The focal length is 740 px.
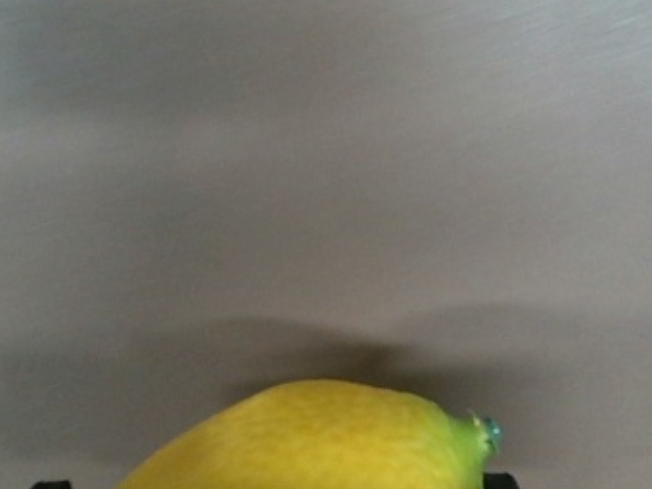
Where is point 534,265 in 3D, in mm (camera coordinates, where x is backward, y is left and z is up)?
(-167, -47, -5)

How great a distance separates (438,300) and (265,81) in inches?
2.47

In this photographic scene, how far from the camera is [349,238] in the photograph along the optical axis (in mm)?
168

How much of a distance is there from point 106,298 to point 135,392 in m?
0.03

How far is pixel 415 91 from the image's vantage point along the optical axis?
15.6 cm

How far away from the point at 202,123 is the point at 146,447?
0.09 metres

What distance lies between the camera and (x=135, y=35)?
157 mm

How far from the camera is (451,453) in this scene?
0.14 metres

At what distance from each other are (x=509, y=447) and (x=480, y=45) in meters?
0.10

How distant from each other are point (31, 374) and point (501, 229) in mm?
120

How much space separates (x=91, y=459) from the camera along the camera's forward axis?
0.19 m

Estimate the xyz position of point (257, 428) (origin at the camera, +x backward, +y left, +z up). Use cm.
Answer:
(-13.2, 1.2, -3.3)

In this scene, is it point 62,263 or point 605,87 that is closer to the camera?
point 605,87

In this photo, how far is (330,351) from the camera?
0.18 meters

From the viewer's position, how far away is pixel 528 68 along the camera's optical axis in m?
0.15

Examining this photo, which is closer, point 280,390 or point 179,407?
point 280,390

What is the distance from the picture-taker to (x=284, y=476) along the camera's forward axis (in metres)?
0.12

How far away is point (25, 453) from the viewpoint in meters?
0.19

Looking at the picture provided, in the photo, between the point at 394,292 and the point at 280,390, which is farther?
the point at 394,292

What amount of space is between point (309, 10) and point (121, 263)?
0.238 feet

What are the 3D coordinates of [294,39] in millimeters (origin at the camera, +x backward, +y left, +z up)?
(-155, 7, 43)
